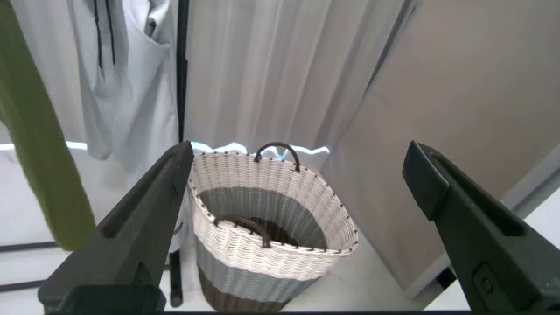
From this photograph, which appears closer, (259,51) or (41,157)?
(41,157)

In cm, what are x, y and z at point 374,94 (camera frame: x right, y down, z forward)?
(49.2, -31.9, 143.4)

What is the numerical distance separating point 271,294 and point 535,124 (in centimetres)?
91.6

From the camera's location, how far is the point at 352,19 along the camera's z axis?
4.516 ft

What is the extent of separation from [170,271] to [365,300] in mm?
765

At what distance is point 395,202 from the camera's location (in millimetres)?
1270

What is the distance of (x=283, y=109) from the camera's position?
1589 mm

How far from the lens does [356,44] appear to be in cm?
147.7

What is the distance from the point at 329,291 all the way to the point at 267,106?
95.0 centimetres

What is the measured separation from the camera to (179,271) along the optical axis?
3.282 feet

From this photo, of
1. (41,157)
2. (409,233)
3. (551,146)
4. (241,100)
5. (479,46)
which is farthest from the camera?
(241,100)

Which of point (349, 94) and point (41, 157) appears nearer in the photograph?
point (41, 157)

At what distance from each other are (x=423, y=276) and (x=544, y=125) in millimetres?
684

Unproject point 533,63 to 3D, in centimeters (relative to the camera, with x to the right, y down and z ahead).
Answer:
(76.1, -28.0, 82.6)

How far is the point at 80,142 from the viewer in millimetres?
1380

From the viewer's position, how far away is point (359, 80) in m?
1.64

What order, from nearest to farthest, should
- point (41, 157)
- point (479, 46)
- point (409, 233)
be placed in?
point (41, 157)
point (479, 46)
point (409, 233)

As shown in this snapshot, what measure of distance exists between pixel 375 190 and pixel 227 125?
0.85m

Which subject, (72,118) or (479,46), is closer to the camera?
(479,46)

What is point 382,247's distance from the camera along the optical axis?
131.3cm

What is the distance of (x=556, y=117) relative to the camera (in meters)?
0.77

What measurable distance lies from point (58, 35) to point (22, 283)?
89.3cm

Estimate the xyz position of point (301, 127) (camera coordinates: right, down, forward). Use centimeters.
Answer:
(14.7, -18.5, 172.9)
